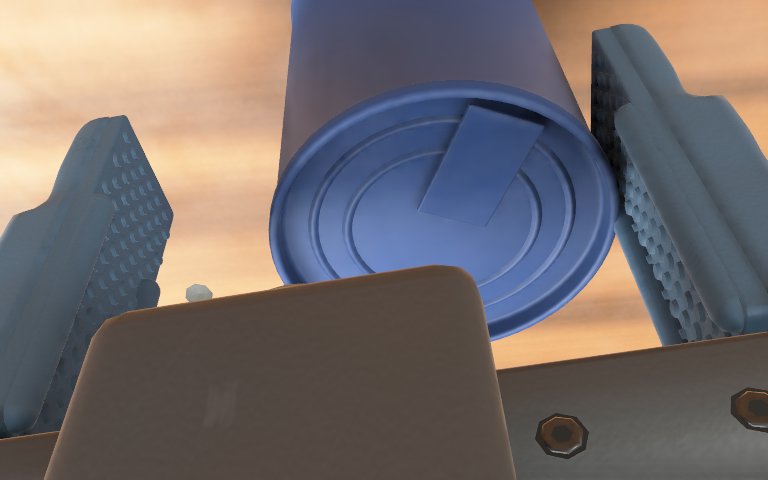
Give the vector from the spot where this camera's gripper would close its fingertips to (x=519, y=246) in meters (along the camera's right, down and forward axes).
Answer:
(0.031, 0.025, -0.011)

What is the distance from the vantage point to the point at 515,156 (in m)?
0.127

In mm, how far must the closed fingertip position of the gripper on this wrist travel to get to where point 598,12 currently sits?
94

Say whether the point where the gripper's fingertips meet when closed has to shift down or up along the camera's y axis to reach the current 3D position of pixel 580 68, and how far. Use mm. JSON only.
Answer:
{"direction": "up", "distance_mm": 28}

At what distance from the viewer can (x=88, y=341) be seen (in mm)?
121

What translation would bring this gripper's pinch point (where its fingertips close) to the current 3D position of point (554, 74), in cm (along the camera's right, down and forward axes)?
(3.6, -0.7, -2.0)

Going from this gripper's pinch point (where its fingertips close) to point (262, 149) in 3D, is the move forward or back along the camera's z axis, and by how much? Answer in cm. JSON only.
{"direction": "forward", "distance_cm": 8.0}

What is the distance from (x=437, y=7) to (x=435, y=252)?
47 mm

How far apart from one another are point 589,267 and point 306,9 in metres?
0.086

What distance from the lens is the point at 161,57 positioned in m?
0.213

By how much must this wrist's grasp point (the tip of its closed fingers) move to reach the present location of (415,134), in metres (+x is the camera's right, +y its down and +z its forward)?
(0.009, 0.005, -0.031)

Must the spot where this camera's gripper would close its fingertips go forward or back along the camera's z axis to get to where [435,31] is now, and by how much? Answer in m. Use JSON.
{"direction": "back", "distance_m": 0.025}

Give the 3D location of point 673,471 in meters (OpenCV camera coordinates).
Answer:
(0.025, 0.020, 0.064)

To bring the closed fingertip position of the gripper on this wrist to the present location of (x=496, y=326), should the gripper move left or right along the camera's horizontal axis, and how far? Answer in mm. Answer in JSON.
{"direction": "right", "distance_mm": 28}

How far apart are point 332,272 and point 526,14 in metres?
0.067

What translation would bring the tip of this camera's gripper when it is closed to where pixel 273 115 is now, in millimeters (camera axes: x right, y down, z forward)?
(-30, -15, 72)

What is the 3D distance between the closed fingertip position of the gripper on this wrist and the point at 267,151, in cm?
8.8

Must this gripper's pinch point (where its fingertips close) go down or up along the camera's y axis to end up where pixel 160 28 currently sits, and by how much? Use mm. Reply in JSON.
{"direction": "up", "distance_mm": 36}

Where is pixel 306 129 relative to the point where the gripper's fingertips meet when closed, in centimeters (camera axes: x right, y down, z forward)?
(-1.0, 0.4, -2.7)

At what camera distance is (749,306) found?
0.088m
